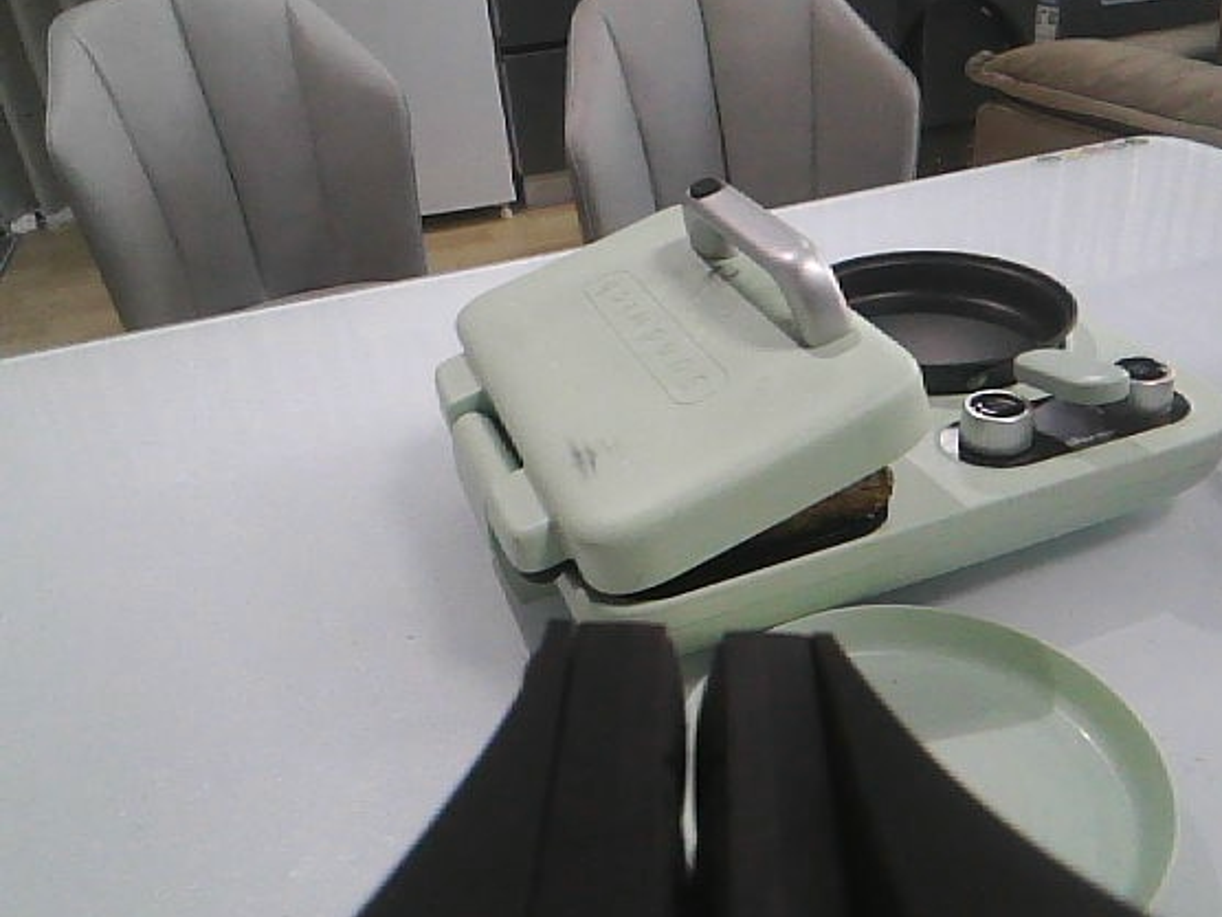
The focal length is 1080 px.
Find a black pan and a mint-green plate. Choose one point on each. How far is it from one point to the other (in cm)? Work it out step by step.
Black pan: at (963, 311), depth ≈ 66.8 cm
Mint-green plate: at (1018, 720), depth ≈ 44.2 cm
Gap in the image plane ≈ 19.9 cm
Depth gap = 66.8 - 44.2 = 22.6 cm
Total distance = sqrt(gap in the image plane^2 + depth gap^2) = sqrt(19.9^2 + 22.6^2) = 30.1 cm
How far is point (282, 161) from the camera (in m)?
1.658
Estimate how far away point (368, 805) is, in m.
0.432
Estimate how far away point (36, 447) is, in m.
0.710
